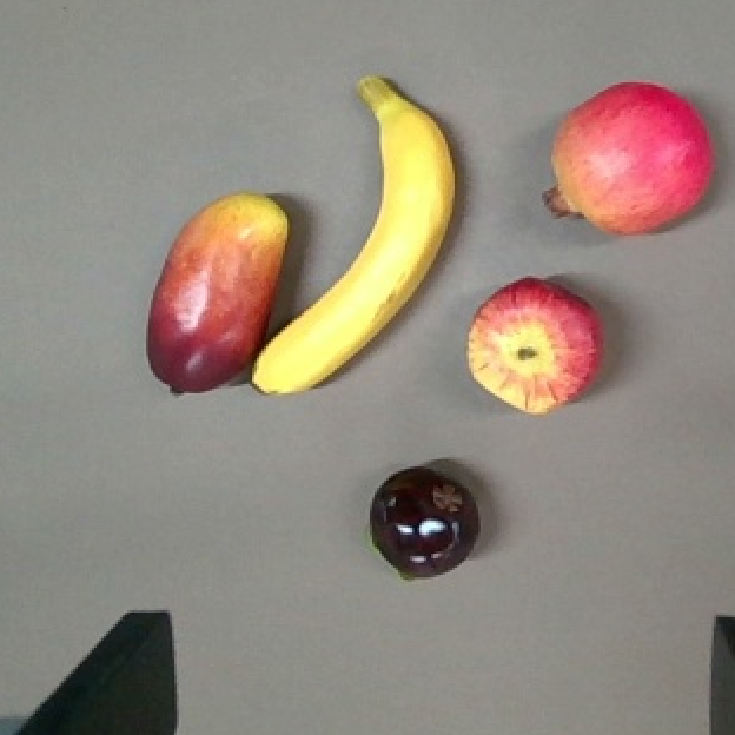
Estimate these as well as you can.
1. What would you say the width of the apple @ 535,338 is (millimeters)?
About 66 mm, judging by the image.
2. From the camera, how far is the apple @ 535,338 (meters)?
Its depth is about 0.456 m.
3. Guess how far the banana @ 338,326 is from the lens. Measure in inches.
That's 19.7 in.
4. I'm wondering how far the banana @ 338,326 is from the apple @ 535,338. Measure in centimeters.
Somewhere around 11.6 cm.
